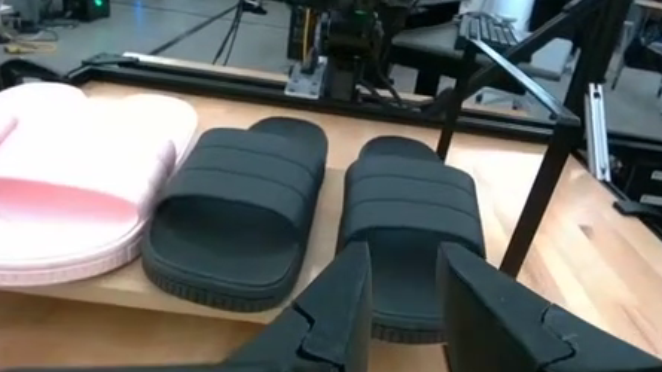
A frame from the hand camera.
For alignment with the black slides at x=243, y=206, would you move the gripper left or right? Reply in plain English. Compared with the jaws, the black slides at x=243, y=206 are off to the left.
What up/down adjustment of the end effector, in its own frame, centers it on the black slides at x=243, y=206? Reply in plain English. The up/down offset of the black slides at x=243, y=206 from the tool axis, in the gripper's own frame, is 2 in down.
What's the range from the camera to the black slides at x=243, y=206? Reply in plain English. The distance between the lens and the black slides at x=243, y=206 is 11 in.
